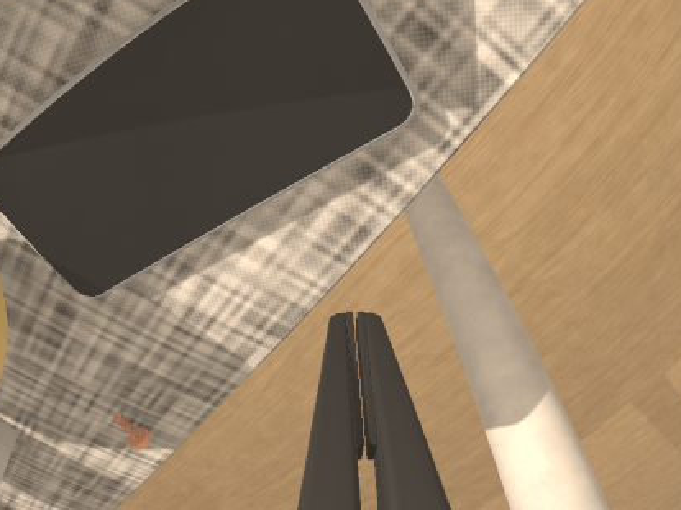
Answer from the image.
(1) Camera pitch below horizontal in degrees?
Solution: 54°
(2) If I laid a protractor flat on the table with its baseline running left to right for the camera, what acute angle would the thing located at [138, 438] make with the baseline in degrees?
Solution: 70°
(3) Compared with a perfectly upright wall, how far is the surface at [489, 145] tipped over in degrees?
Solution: 90°
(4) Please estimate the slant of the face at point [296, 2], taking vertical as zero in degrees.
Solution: 90°
